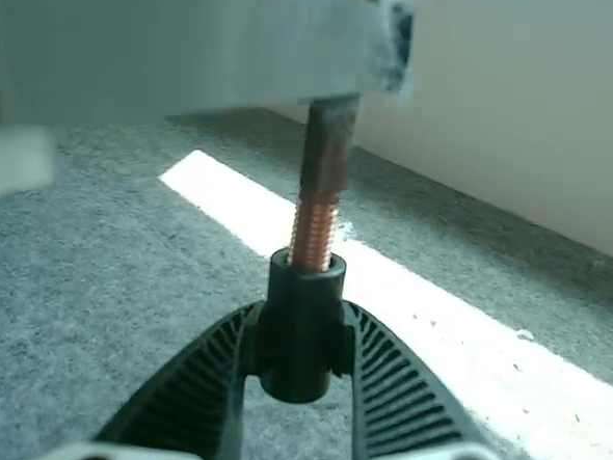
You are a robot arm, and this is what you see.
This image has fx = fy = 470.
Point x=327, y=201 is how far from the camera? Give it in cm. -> 10.6cm.
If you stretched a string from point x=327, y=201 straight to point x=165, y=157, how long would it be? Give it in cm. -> 45.0cm.
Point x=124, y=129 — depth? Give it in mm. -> 577mm.
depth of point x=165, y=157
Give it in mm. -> 521mm.
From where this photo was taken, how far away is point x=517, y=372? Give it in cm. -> 29.6cm.
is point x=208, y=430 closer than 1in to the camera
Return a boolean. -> False
